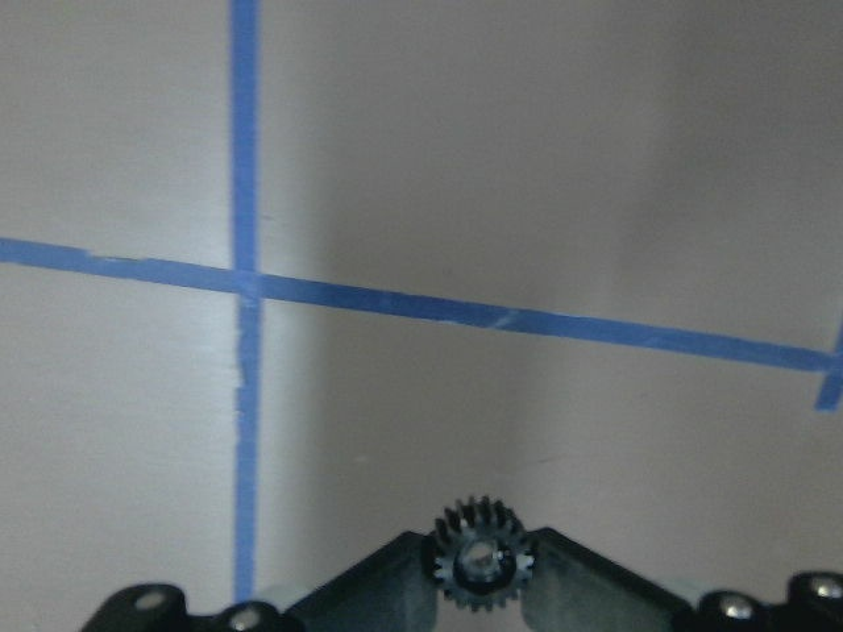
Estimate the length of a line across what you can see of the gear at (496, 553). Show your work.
Real size ≈ 2.0 cm
Edges: (436, 553), (531, 553)
Size in pixels = 531 − 436 = 95 px
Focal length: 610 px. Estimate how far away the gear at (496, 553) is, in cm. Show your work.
Depth = focal length × real size / size in pixels = 610 × 2.0 / 95 = 12.8 cm
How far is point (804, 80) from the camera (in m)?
0.217
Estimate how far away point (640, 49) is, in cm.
21.5
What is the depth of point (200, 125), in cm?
22.5
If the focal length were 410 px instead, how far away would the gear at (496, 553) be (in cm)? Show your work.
Depth = focal length × real size / size in pixels = 410 × 2.0 / 95 = 8.6 cm
